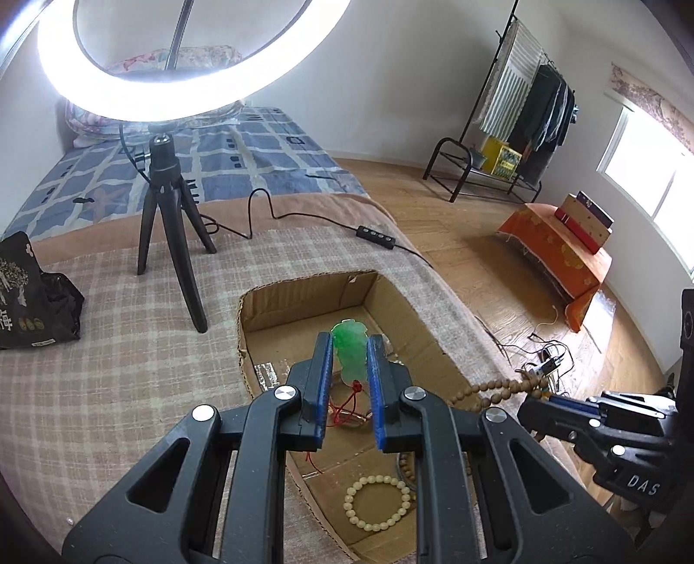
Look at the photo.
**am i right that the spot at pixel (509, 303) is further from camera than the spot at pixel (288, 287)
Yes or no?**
yes

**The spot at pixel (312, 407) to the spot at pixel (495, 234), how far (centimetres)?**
about 175.2 centimeters

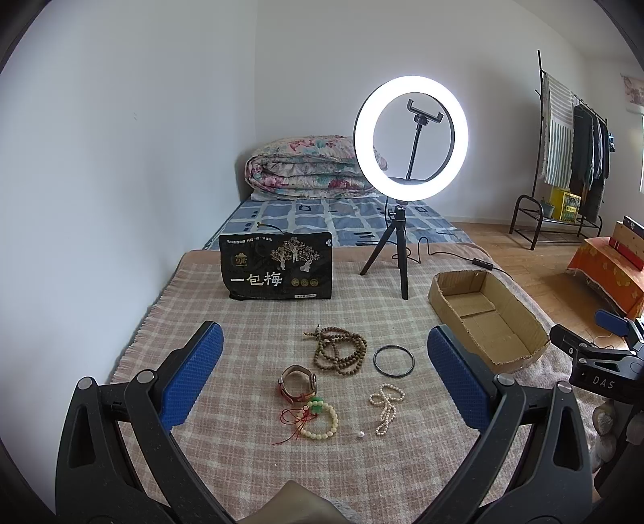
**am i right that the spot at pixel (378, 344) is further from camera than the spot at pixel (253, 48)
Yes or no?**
no

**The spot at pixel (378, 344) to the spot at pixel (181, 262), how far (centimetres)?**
about 57.4 centimeters

